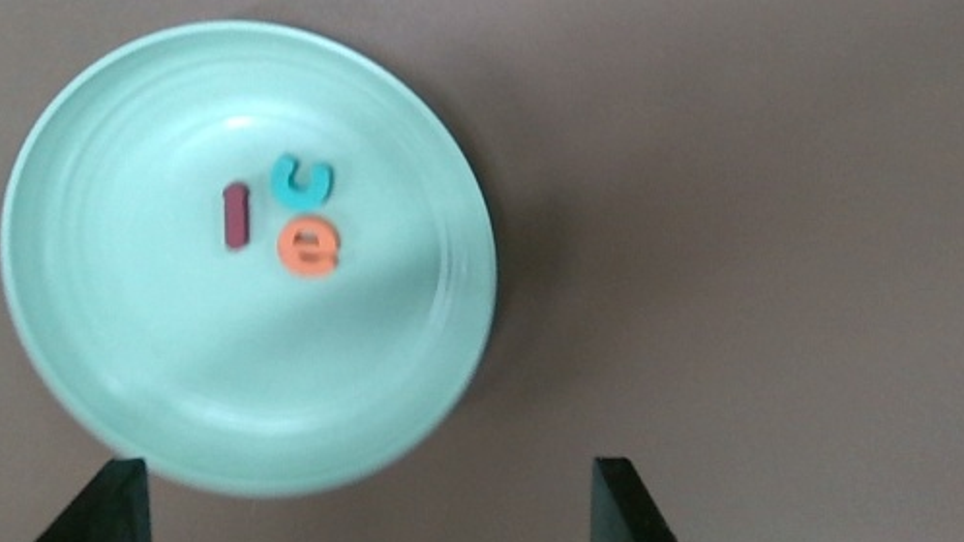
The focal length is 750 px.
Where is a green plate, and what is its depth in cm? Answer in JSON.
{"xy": [107, 357], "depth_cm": 31.9}
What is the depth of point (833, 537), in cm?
34.7
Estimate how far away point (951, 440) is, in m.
0.336
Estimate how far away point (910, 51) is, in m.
0.298
